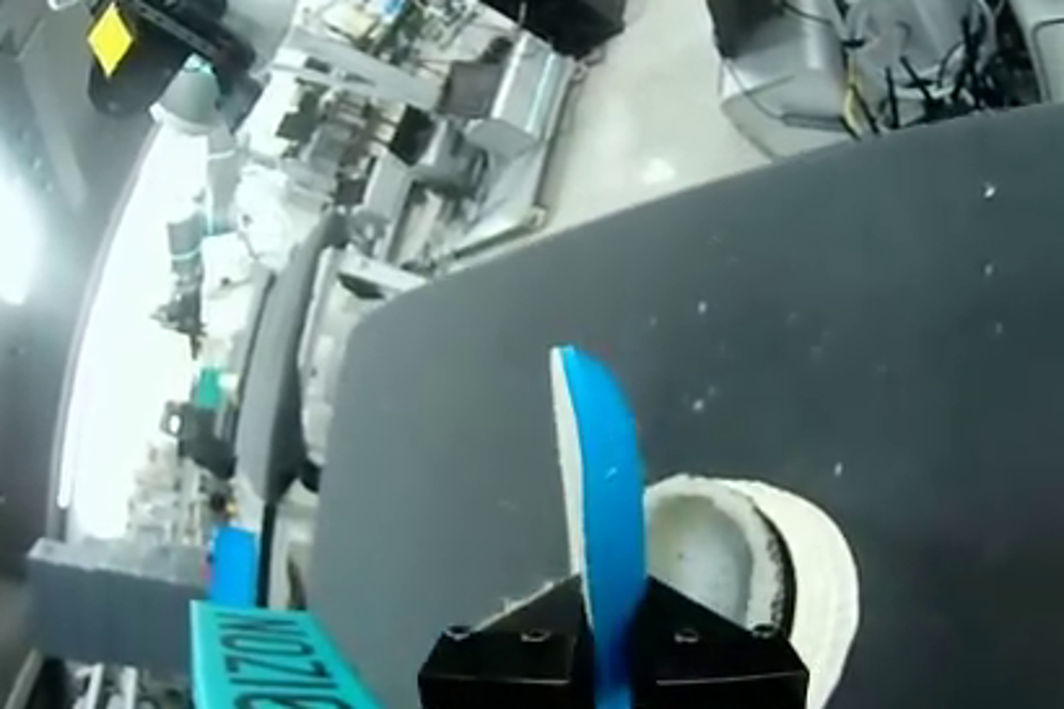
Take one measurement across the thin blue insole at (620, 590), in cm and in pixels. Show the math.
True size: about 1.2 cm
Opposite edges: (583, 594), (645, 588)
Size in pixels = sqrt((645 - 583)^2 + (594 - 588)^2) = 62 px
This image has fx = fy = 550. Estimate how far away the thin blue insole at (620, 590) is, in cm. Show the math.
Depth = focal length * true size / size in pixels = 550 * 1.2 / 62 = 10.6 cm
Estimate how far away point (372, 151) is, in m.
3.27
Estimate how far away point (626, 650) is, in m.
0.10
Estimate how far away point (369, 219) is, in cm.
293.8
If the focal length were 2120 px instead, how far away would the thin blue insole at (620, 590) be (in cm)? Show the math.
Depth = focal length * true size / size in pixels = 2120 * 1.2 / 62 = 41.0 cm
